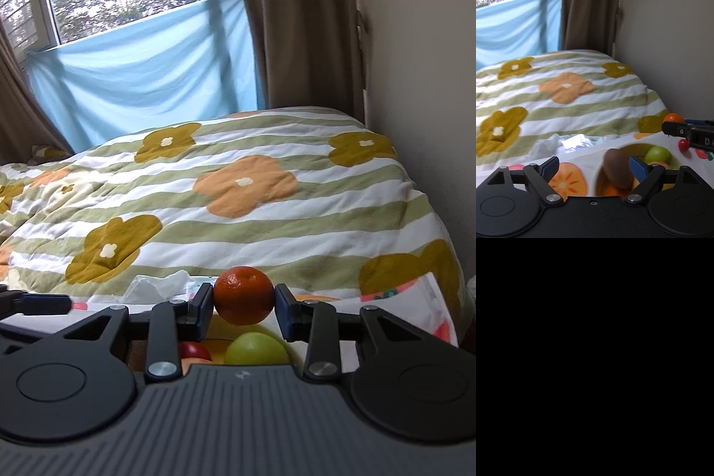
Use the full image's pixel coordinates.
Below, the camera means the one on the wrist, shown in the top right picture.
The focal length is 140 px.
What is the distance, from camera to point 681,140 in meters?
0.292

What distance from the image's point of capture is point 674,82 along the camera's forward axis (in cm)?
77.2

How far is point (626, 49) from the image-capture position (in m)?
1.101

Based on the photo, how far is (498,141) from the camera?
0.455 metres

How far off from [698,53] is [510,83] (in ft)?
3.630

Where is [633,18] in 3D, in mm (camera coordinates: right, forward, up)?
(319, 869, 838)

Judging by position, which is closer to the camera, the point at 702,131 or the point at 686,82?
the point at 702,131

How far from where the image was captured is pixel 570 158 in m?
0.254

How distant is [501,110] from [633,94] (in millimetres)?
673

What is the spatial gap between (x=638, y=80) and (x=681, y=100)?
1.039 feet

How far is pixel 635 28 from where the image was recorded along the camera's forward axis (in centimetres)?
91.1

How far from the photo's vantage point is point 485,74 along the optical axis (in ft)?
2.417

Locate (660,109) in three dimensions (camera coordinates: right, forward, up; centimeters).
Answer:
(32.4, 63.0, 4.9)

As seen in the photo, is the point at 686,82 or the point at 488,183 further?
the point at 686,82

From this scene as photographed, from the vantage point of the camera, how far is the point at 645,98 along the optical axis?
69.6cm

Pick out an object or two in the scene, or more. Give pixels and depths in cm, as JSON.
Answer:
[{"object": "green apple", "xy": [658, 155], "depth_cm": 21.7}, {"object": "white fruit-print cloth", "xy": [567, 182], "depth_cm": 21.8}, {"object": "foil packet", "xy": [576, 143], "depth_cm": 43.6}, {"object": "brown kiwi", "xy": [618, 171], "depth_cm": 18.5}, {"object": "yellow bowl", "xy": [635, 147], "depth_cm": 25.0}, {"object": "orange", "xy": [674, 117], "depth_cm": 17.9}]

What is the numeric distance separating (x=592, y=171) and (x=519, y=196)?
19.5cm

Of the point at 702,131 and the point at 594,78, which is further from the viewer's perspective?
the point at 594,78
